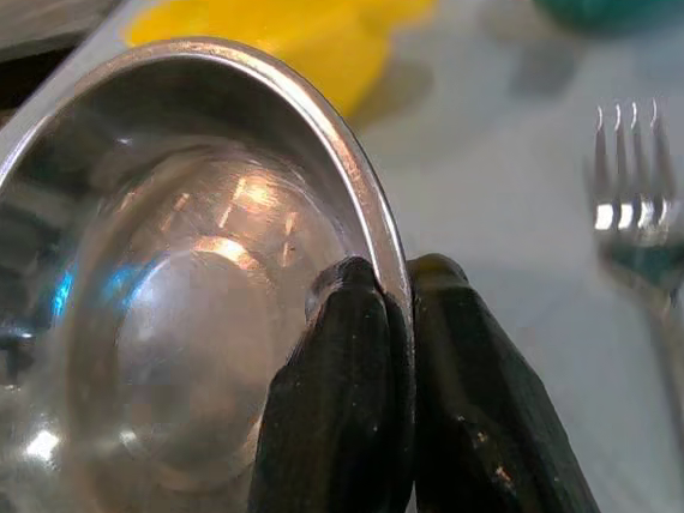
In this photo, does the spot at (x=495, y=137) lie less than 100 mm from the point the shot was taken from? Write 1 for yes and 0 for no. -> 0
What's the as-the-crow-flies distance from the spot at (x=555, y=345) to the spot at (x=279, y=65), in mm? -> I get 101 mm.
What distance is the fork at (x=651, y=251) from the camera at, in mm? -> 136 mm from the camera.
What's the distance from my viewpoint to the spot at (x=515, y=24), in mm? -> I'd say 216 mm.
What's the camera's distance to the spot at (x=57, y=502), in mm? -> 149 mm, roughly.
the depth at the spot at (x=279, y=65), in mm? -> Around 101 mm.
